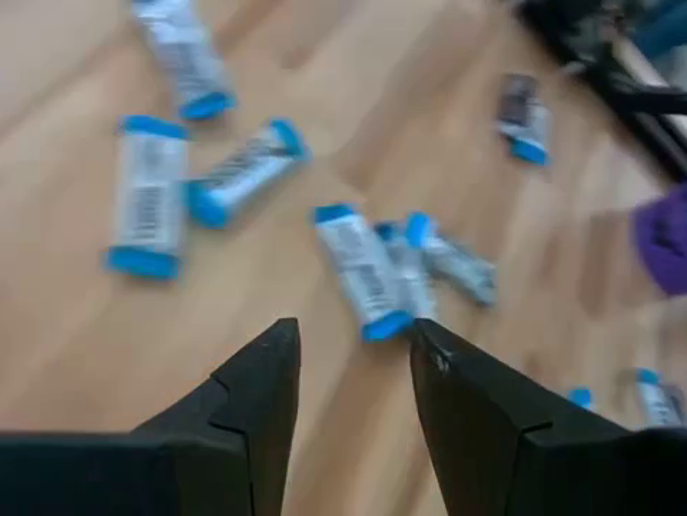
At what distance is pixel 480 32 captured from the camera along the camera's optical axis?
1.630 feet

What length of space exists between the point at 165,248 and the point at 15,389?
94mm

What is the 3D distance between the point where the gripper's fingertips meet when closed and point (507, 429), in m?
0.049

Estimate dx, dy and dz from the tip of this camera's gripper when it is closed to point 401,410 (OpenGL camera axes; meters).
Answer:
(0.033, -0.079, -0.193)

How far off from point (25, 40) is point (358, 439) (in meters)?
0.296

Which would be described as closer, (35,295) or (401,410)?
(35,295)

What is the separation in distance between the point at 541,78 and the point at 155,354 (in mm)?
510

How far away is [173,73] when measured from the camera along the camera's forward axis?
0.278 meters

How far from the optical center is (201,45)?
0.912 feet

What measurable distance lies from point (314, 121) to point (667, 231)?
1.333 feet

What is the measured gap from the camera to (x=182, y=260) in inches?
10.06

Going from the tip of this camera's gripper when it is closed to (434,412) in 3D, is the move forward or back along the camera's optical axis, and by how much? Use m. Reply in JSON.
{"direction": "back", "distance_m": 0.020}

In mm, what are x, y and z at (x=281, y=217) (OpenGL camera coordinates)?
(-41, 26, -298)

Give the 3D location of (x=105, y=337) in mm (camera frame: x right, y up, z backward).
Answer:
(-119, -39, -223)

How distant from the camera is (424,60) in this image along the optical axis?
0.430m

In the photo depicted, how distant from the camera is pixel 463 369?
7.9 cm

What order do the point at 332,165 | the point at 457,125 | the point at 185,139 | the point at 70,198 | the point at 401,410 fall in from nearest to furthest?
1. the point at 70,198
2. the point at 185,139
3. the point at 401,410
4. the point at 332,165
5. the point at 457,125

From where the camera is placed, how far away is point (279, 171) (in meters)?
0.301

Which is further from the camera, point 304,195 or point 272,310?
point 304,195

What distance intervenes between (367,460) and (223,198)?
179mm

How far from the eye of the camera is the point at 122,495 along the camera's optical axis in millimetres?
35

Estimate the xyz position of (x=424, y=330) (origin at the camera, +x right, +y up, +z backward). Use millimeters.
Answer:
(17, -16, -101)

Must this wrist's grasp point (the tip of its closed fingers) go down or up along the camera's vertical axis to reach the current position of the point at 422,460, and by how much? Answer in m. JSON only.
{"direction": "down", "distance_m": 0.111}

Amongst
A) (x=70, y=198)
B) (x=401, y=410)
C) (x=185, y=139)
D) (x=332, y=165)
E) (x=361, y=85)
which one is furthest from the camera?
(x=361, y=85)

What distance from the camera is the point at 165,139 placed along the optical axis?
262 mm

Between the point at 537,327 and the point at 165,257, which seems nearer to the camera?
the point at 165,257

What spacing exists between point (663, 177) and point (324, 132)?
52.4cm
